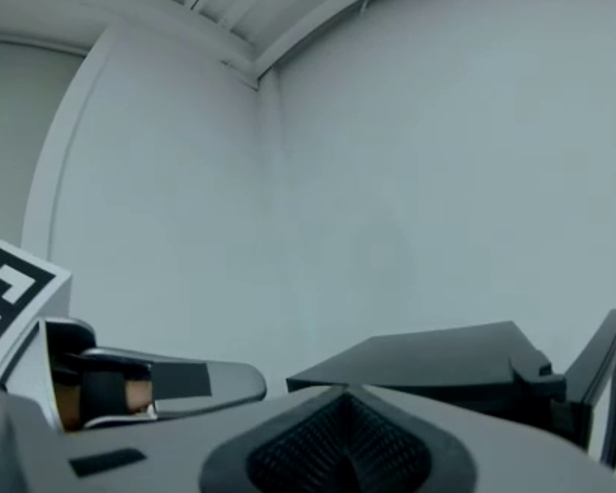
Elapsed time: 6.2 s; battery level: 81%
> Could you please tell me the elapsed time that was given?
The elapsed time given is 6.2 s.
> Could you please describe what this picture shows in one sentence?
The picture shows a wide-angle view of a corner of pale walls beneath a white ceiling, with grey and black gripper-like parts along the bottom and part of a black-and-white patterned marker at the left edge.
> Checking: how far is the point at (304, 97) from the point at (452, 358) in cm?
Just about 141.5cm.
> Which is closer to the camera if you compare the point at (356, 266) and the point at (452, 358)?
Should be the point at (452, 358).
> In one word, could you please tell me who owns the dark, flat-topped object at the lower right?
Unknown
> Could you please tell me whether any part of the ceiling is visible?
Yes, part of the ceiling is visible at the top of the photo.
